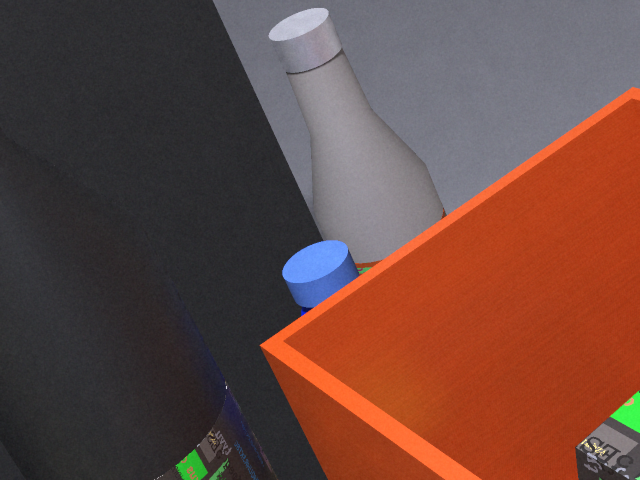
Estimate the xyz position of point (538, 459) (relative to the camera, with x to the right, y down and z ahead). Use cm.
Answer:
(9.8, 9.8, 63.7)

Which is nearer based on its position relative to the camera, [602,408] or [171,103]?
[602,408]

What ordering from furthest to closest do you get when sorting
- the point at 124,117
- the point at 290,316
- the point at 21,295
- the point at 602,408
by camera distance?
the point at 290,316 → the point at 124,117 → the point at 602,408 → the point at 21,295

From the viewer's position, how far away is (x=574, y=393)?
63.7cm

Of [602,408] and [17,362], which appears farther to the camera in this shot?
[602,408]

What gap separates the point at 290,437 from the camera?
101.7 cm

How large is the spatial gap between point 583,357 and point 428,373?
8.3 cm

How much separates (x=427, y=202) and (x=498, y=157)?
2088 mm

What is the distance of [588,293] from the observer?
0.625 metres

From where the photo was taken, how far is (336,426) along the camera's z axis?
52.8 centimetres

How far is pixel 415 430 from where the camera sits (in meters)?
0.598

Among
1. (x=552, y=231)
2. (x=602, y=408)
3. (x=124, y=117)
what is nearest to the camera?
(x=552, y=231)

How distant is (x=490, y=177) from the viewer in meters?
2.698

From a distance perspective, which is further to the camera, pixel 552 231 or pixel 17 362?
pixel 552 231

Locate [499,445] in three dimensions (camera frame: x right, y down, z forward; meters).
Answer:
(0.078, 0.090, 0.623)

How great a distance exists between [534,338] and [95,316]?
0.673 ft

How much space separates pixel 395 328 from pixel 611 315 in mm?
114

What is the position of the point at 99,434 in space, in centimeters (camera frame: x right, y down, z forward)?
(-8.1, 7.1, 52.2)

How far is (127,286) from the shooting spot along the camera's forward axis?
51.5 cm

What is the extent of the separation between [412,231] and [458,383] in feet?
0.345

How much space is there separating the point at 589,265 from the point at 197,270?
378mm

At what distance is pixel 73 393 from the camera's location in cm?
51.3

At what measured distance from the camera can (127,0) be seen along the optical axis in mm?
881
